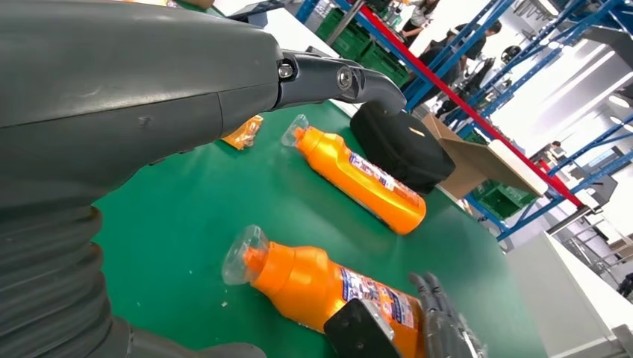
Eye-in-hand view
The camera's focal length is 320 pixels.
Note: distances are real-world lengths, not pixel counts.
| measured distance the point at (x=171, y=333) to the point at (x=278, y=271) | 3.9 in |
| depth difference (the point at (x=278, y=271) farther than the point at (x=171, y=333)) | 1.7 in |
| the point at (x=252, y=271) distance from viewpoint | 11.9 in |
